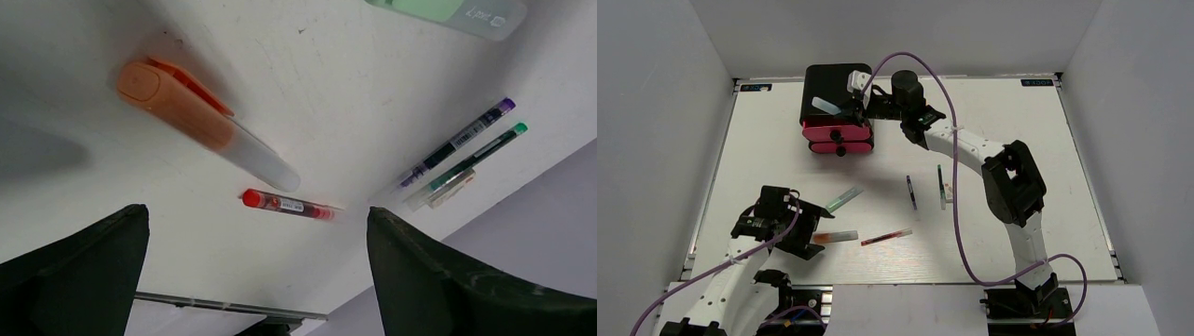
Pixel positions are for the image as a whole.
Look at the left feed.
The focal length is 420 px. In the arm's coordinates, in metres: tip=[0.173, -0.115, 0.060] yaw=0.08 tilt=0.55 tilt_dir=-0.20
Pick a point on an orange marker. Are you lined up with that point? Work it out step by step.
Orange marker: pixel (178, 105)
Spot straight below the gripper: (219, 156)
Gap right in the picture ≈ -0.009 m
Gap up in the picture ≈ 0.034 m
Picture right, in the arm's axes = (cos(yaw), sin(yaw)) = (cos(0.08), sin(0.08)) = (0.997, 0.080)
Picture up, in the arm's axes = (-sin(yaw), cos(yaw)) = (-0.080, 0.997)
Move = gap right × picture right + gap up × picture up = -0.009 × (0.997, 0.080) + 0.034 × (-0.080, 0.997) = (-0.012, 0.033) m
Goal = tip + move = (0.173, -0.115) + (-0.012, 0.033) = (0.161, -0.082) m
Distance to move = √((-0.012)² + 0.033²) = 0.035 m
Lined up (within 0.02 m)? 0.035 ≥ 0.02, so no
